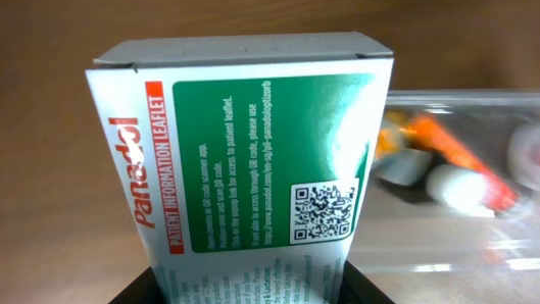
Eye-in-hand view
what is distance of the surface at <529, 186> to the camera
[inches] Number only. 13.6
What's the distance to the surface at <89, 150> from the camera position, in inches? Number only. 12.4
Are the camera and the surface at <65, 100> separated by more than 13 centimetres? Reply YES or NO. YES
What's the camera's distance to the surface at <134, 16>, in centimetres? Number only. 30.9
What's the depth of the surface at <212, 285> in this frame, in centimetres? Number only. 7.5
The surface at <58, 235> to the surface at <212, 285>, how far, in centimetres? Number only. 31.9
